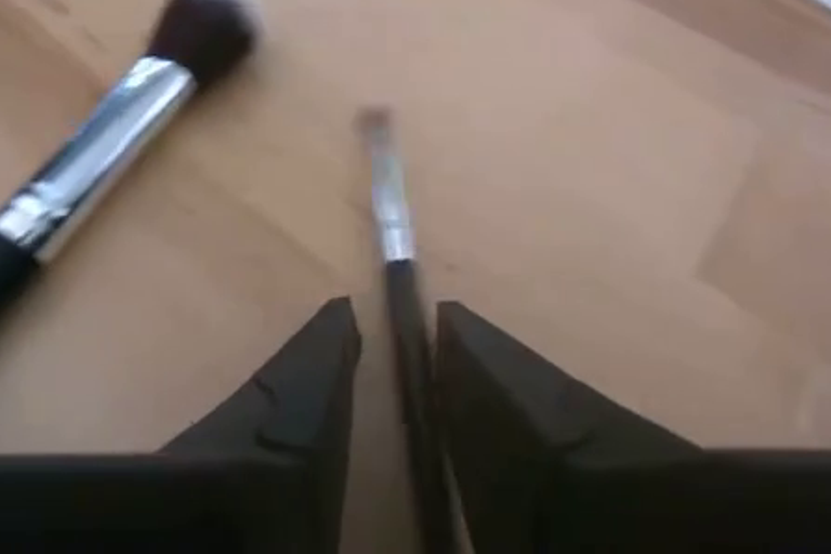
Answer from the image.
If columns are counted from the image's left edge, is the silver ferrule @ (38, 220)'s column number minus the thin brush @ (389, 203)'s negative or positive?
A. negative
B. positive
A
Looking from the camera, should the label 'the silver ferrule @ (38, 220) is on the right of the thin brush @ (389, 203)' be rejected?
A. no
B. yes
B
